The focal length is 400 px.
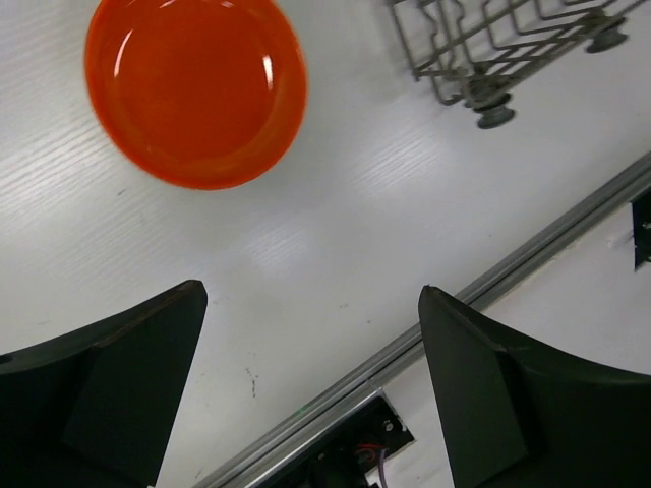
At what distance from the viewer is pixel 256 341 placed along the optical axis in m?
0.398

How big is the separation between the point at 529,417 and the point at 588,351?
2.179 ft

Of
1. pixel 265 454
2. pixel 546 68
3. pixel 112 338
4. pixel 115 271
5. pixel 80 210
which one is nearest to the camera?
pixel 112 338

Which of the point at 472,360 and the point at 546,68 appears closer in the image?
the point at 472,360

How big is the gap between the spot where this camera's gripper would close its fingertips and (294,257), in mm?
232

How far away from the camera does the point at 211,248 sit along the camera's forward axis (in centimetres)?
34.8

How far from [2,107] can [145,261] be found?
141 mm

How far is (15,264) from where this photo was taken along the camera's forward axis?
298mm

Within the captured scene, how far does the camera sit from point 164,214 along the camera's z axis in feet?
1.063

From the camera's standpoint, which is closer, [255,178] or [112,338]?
[112,338]

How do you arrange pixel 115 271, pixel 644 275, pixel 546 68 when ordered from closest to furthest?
pixel 115 271 < pixel 546 68 < pixel 644 275

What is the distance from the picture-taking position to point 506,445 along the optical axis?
79 mm

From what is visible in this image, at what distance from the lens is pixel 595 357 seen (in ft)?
2.051

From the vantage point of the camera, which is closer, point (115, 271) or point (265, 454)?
point (115, 271)

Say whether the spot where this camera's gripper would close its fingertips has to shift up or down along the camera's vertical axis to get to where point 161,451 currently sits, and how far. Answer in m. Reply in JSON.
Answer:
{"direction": "down", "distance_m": 0.043}

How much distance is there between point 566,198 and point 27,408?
550 millimetres

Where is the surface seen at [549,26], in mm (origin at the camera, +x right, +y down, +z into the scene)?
(199, -196, 351)

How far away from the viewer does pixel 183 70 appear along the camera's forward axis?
0.284 meters

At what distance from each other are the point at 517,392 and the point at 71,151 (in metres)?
0.319

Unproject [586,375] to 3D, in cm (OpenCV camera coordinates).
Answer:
(4.3, 2.1, 6.6)

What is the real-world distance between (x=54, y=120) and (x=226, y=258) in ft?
0.533

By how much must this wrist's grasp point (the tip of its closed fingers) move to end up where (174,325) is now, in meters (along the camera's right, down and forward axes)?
(-0.041, 0.007, -0.026)

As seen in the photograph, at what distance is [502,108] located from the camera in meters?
0.292

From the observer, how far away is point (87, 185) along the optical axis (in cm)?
29.7

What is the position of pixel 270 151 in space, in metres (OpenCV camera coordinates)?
(-0.044, -0.076, 0.318)

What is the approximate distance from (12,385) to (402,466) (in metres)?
0.582

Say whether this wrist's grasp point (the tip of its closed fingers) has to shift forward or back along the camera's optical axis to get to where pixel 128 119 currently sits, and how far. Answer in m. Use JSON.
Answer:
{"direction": "forward", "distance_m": 0.129}
